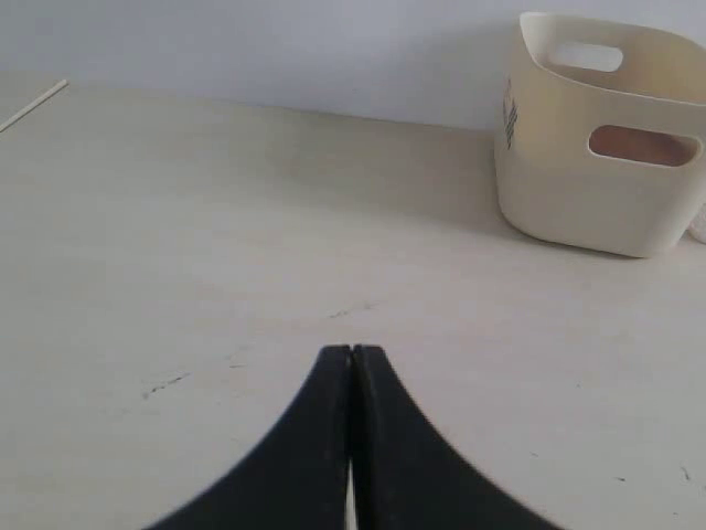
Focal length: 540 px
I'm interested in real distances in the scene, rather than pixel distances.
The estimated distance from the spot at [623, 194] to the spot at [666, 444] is 0.196 m.
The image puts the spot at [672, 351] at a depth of 0.384 m.
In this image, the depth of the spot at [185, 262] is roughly 0.417 m.
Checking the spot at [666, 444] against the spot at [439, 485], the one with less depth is the spot at [439, 485].
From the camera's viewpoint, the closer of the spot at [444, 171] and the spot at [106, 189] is the spot at [106, 189].
